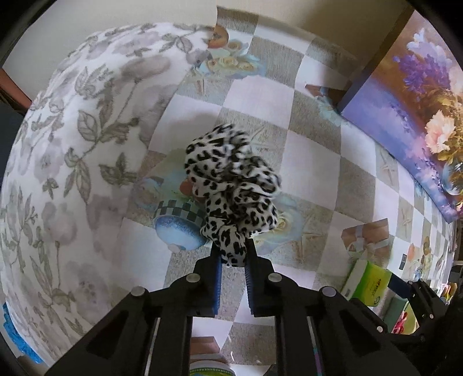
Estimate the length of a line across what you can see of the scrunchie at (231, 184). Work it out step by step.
Real size ≈ 7.9 cm
Opposite edges: (192, 141), (261, 233)
Apparent size = √((261 - 192)² + (233 - 141)²) = 115 px
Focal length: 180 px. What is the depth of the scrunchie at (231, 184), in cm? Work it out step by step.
Distance from the camera = focal length × real size / apparent size = 180 × 7.9 / 115 = 12.4 cm
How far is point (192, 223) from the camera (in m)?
0.14
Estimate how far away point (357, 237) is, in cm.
15.6
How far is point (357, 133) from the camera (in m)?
0.17
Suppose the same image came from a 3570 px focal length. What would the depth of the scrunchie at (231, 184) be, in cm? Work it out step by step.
Distance from the camera = focal length × real size / apparent size = 3570 × 7.9 / 115 = 245.2 cm
